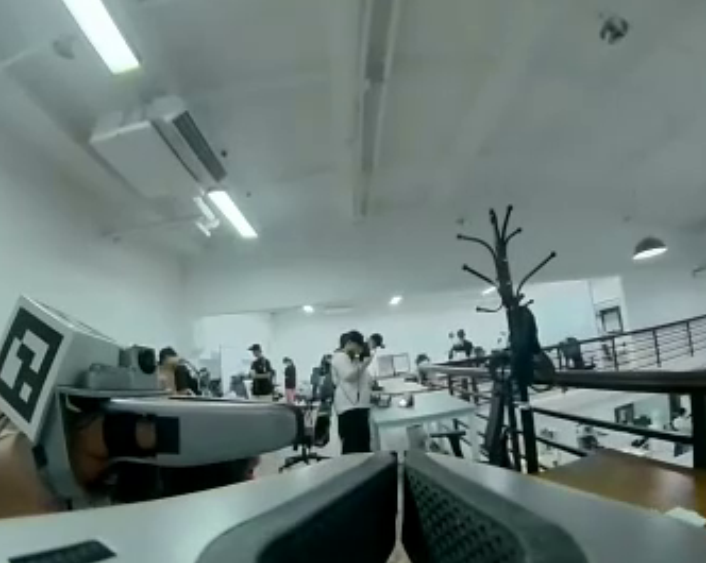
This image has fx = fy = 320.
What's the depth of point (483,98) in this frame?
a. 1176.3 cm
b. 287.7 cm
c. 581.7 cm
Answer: b
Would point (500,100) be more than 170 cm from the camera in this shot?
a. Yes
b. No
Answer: a
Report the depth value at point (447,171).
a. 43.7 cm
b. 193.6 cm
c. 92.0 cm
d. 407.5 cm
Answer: d
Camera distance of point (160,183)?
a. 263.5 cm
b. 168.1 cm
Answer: a
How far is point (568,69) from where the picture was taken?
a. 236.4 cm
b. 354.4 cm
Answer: a
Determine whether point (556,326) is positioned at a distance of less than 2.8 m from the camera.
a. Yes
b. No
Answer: b
